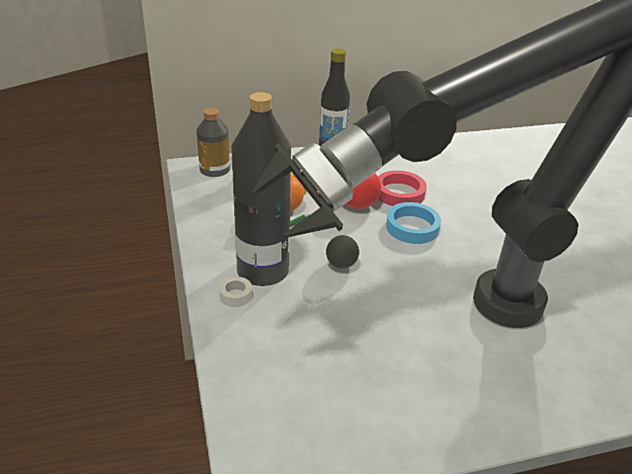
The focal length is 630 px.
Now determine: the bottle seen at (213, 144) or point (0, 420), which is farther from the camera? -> point (0, 420)
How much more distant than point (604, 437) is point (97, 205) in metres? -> 1.90 meters
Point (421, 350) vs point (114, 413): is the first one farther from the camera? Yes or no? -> no
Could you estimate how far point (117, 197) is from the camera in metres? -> 2.78 meters
